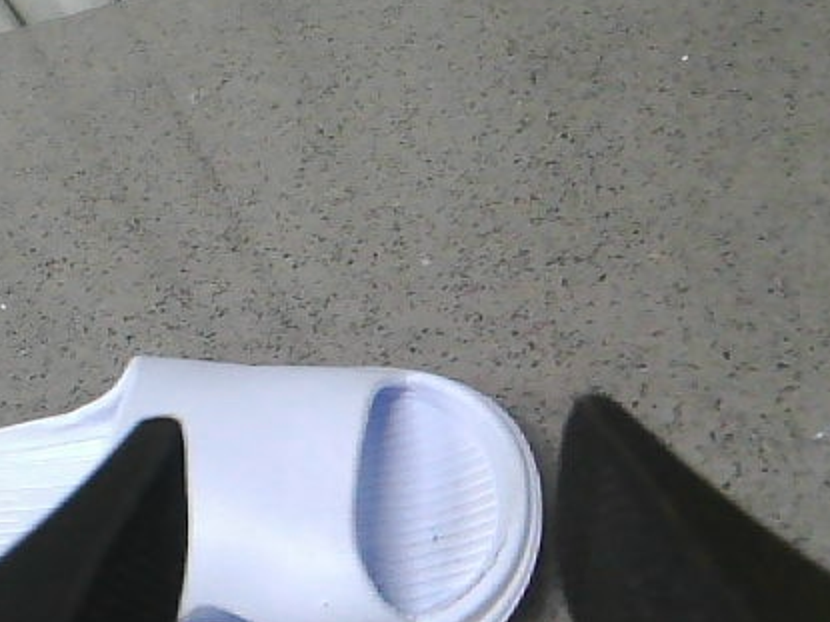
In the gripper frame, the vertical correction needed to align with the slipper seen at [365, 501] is 10.6cm down.
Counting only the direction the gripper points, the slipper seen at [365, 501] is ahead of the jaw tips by 13.5cm.
